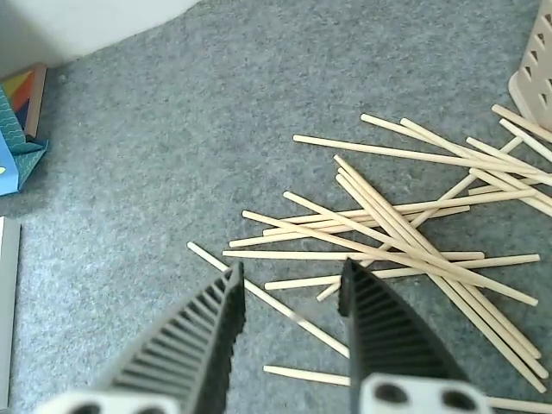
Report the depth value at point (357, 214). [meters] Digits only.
0.308
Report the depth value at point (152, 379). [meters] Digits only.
0.082
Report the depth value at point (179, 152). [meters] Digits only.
0.399
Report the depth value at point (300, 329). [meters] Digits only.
0.296
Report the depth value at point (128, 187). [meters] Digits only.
0.401
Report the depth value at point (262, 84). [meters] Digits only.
0.399
